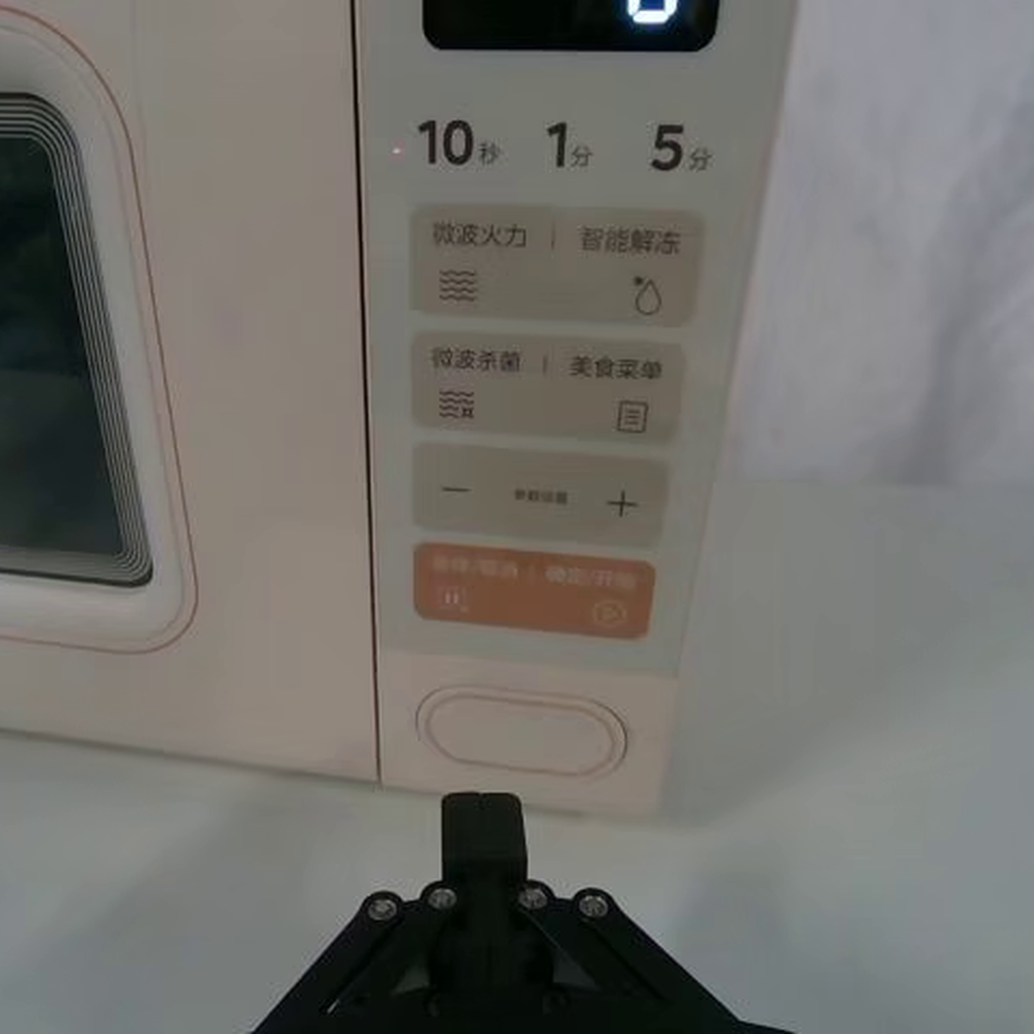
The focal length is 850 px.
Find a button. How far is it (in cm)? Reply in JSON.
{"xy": [565, 737], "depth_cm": 23.0}
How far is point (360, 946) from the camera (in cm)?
13.0
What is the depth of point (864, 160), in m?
0.461
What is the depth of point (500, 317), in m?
0.178
